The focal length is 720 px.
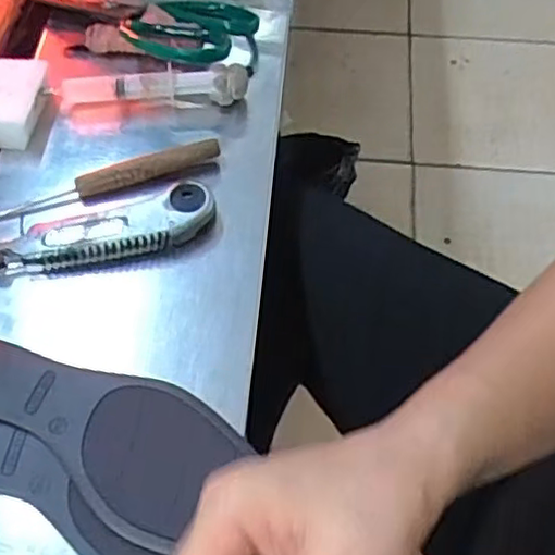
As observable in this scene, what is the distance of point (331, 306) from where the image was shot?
591 mm

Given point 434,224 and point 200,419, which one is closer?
point 200,419

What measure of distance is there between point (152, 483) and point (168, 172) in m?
0.21

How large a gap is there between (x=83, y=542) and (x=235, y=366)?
125 mm

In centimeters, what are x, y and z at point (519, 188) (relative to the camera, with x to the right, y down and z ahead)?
(50.4, -18.6, 151.3)

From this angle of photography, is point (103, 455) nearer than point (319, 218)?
Yes

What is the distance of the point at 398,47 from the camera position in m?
1.75

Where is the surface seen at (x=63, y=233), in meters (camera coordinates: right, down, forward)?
(-0.135, -0.028, 0.448)

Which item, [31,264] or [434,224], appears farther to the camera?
[434,224]

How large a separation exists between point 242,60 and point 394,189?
966 mm

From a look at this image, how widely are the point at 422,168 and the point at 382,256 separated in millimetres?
1004

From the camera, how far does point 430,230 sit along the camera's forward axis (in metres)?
1.46

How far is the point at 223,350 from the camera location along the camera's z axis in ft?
1.42

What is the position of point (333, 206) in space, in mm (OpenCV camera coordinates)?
(45, -57, 577)

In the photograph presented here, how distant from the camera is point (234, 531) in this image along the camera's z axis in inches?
10.19

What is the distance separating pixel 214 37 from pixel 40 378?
0.920 feet

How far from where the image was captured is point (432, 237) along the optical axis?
145.4 cm

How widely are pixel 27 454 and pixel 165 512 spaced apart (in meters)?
0.08

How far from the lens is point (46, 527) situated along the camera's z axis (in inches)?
14.79

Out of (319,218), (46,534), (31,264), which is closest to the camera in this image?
(46,534)

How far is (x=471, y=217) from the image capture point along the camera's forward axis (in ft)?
4.85

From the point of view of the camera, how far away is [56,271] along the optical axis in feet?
1.50

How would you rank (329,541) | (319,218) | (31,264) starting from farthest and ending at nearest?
(319,218) > (31,264) > (329,541)
